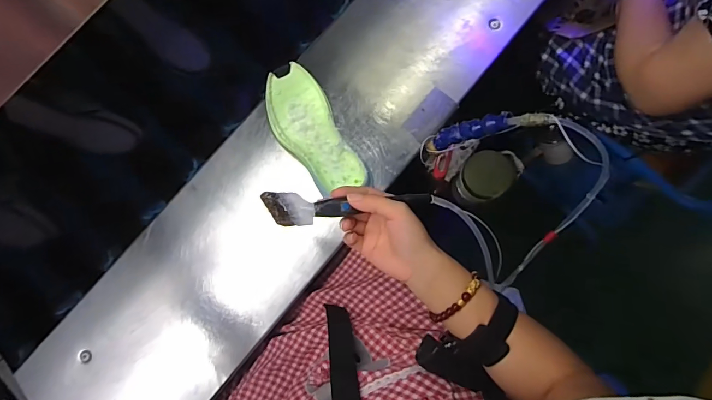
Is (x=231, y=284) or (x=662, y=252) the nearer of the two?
(x=231, y=284)

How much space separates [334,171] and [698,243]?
4.533 feet

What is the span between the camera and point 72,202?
2.045ft

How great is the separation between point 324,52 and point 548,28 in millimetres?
471

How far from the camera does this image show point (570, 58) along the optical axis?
789 millimetres

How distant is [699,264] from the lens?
1346 mm

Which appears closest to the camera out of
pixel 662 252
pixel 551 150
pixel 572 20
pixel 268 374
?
pixel 268 374

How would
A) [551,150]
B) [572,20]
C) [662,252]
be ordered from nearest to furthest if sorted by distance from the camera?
[572,20] < [551,150] < [662,252]

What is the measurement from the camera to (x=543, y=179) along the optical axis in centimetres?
117.4

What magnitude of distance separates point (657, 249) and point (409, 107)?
1.263m

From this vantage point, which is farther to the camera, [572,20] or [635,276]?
[635,276]

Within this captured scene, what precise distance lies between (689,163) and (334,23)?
78.1 cm

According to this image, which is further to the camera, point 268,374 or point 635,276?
point 635,276

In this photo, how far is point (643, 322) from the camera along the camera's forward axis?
143.6 centimetres

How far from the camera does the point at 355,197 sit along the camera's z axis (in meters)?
0.391

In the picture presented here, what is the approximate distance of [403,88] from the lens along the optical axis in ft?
2.048

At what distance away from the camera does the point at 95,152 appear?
61.9 cm

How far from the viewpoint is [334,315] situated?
1.730 feet

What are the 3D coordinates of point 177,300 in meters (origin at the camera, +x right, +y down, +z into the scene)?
(-0.261, 0.146, 0.564)

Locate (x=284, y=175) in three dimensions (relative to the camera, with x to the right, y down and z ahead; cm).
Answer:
(-11.1, -3.7, 60.2)

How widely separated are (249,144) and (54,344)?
0.398 meters

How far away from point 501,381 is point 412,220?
179 mm

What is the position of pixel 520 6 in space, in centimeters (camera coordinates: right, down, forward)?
(26.5, -31.3, 66.1)
